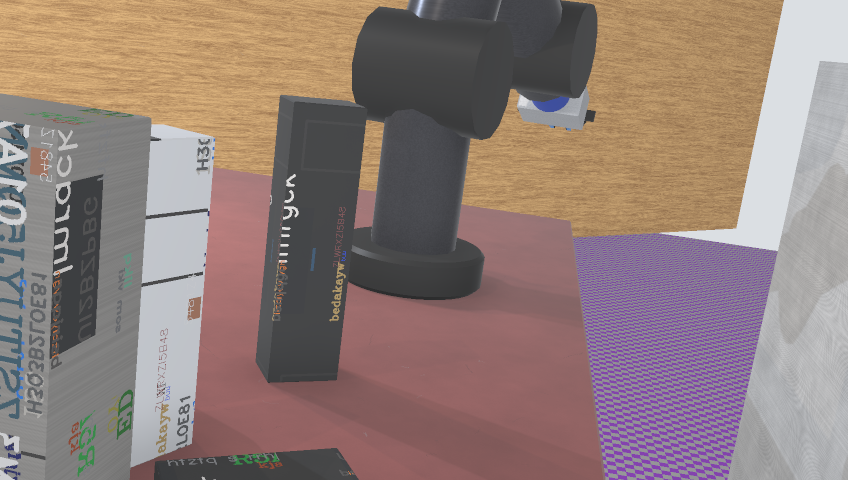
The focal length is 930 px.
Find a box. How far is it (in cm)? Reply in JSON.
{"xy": [309, 238], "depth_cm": 59.1}
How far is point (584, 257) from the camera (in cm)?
411.3
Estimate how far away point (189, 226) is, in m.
0.47
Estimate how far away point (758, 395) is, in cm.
125.9
